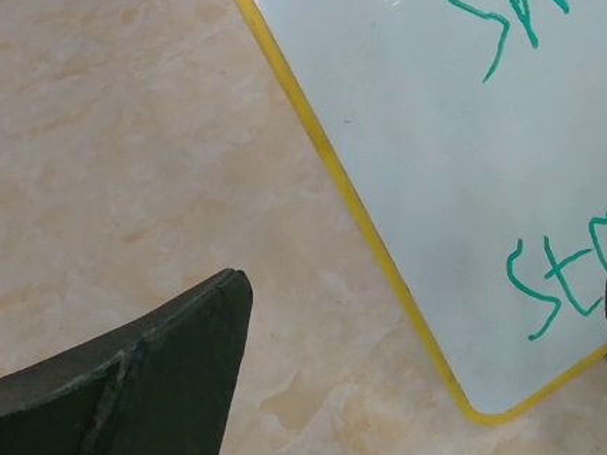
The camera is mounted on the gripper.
Of the surface at column 455, row 179 and the surface at column 198, row 376, the one with the larger depth is the surface at column 455, row 179.
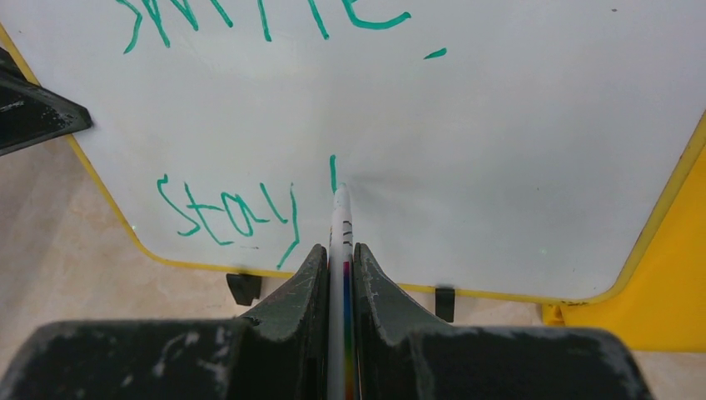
Of the surface at column 131, row 248 and the surface at column 656, row 85, the one with the larger depth is the surface at column 131, row 248.
